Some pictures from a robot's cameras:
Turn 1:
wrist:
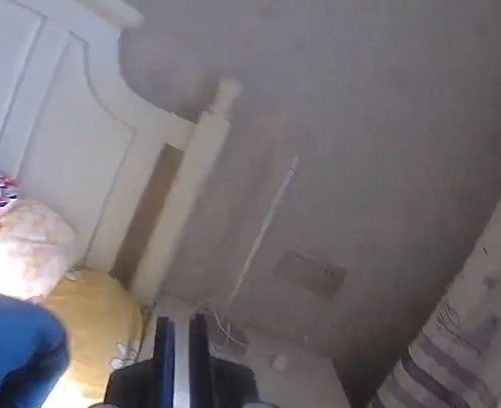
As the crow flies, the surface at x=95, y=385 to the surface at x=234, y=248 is 507 mm.
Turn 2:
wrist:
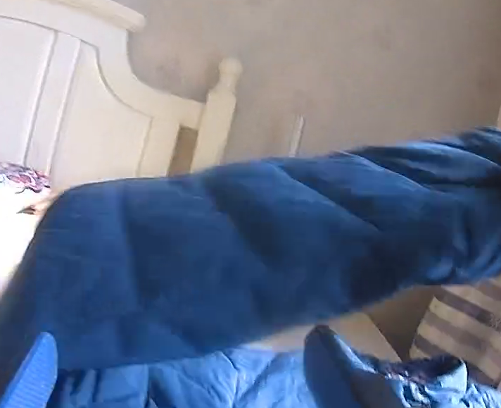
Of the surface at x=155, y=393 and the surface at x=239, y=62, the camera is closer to the surface at x=155, y=393.
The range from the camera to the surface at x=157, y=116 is 1071 mm.
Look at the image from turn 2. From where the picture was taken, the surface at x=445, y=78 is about 1124 mm away.
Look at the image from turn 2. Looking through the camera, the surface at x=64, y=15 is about 1021 mm away.
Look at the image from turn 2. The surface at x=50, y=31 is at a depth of 1028 mm.
